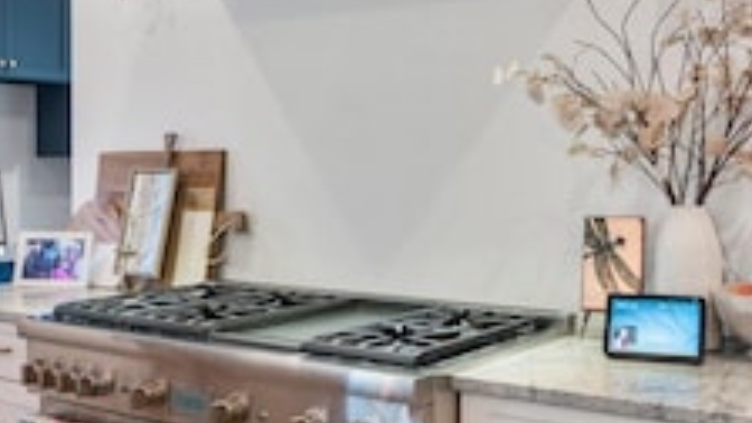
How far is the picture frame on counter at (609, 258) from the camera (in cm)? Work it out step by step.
Opposite edges: (601, 215), (597, 313)
Actual span ≈ 21.2 cm
Apparent span = sqrt((601 - 597)^2 + (313 - 215)^2) = 98 px
Focal length ≈ 1030 px
Depth = focal length * actual span / apparent span = 1030 * 21.2 / 98 = 222.8 cm
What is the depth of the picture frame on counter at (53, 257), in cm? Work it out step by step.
Opposite edges: (16, 257), (90, 257)
Actual span ≈ 23.6 cm
Apparent span = 90 - 16 = 74 px
Depth = focal length * actual span / apparent span = 1030 * 23.6 / 74 = 328.5 cm
